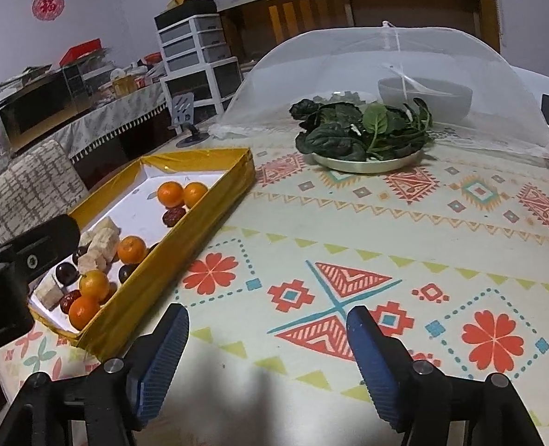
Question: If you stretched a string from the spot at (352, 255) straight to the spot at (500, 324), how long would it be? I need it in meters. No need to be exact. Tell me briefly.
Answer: Straight-line distance, the spot at (352, 255) to the spot at (500, 324): 0.14m.

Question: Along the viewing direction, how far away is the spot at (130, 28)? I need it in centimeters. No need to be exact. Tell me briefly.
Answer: The estimated depth of the spot at (130, 28) from the camera is 161cm.

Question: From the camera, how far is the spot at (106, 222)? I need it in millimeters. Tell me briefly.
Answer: The estimated depth of the spot at (106, 222) from the camera is 324mm.

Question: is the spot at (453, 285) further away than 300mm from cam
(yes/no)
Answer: No

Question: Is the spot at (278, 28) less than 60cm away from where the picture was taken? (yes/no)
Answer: No

